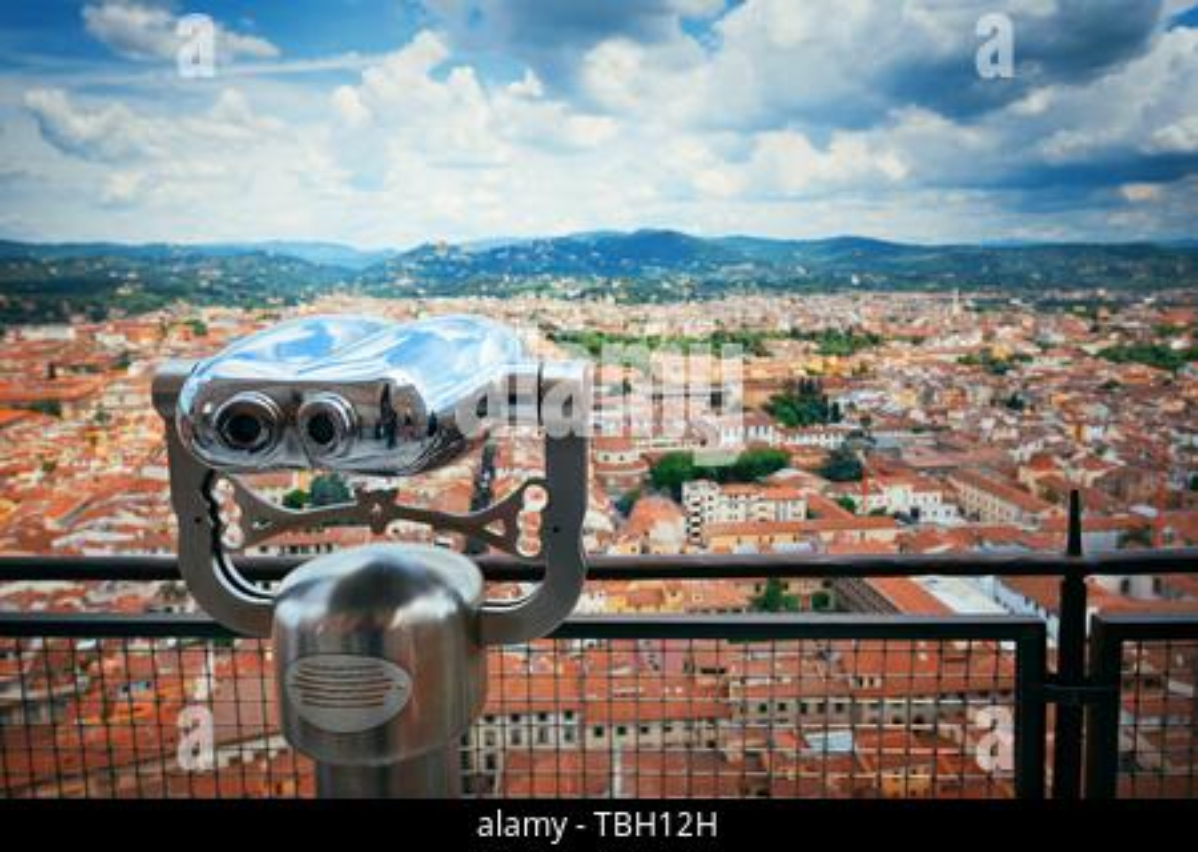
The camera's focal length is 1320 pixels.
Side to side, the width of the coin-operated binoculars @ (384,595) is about 1.4 ft.
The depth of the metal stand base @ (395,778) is 4.6 ft.
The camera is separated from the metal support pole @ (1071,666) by 6.1 ft.
